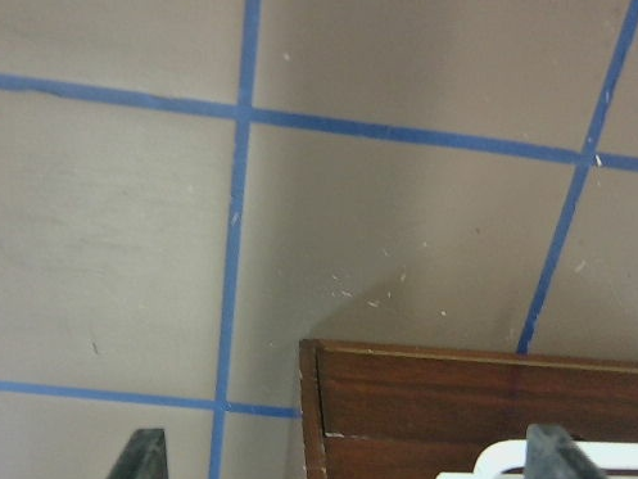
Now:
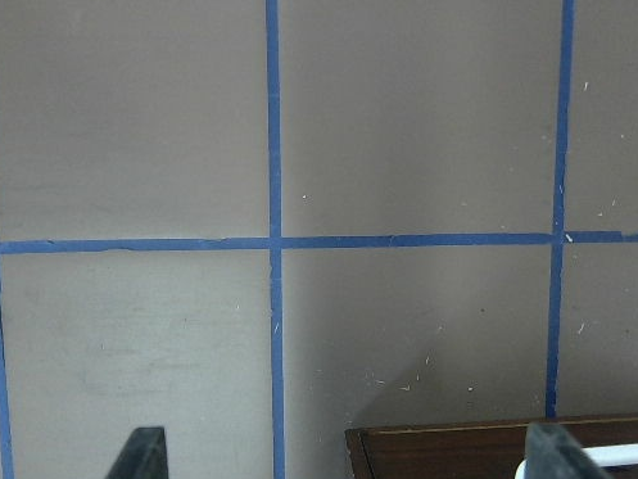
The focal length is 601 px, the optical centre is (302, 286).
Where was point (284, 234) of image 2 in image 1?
[256, 103]
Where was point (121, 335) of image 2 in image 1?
[45, 202]
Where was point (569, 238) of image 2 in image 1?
[599, 160]
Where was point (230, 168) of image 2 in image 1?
[196, 5]
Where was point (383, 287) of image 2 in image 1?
[368, 187]
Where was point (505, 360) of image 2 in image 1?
[489, 287]
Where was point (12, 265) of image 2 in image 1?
out of view
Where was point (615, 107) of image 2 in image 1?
out of view
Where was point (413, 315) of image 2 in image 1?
[398, 225]
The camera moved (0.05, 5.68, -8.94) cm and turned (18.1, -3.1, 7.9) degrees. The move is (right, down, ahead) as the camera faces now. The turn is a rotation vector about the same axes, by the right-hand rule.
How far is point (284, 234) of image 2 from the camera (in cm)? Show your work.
Match in image 1: (256, 103)
Lens distortion: small
Corrected for the turn = (256, 103) rotated by (-18.1, 3.1, -7.9) degrees = (279, 303)
Parallax in y = 303 - 234 = 69 px
Pixels from centre = 303 - 286 = 17 px
Depth = (focal length × move down - pixels from centre × move ahead) / parallax = (601 × 5.68 - 17 × (-8.94)) / 69 = (3413.68 - (-151.98)) / 69 = 3565.66 / 69 = 51.7 cm
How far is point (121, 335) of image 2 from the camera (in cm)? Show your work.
Match in image 1: (45, 202)
Lens distortion: small
Corrected for the turn = (45, 202) rotated by (-18.1, 3.1, -7.9) degrees = (83, 427)
Parallax in y = 427 - 335 = 92 px
Pixels from centre = 427 - 286 = 141 px
Depth = (focal length × move down - pixels from centre × move ahead) / parallax = (601 × 5.68 - 141 × (-8.94)) / 92 = (3413.68 - (-1260.54)) / 92 = 4674.22 / 92 = 50.8 cm
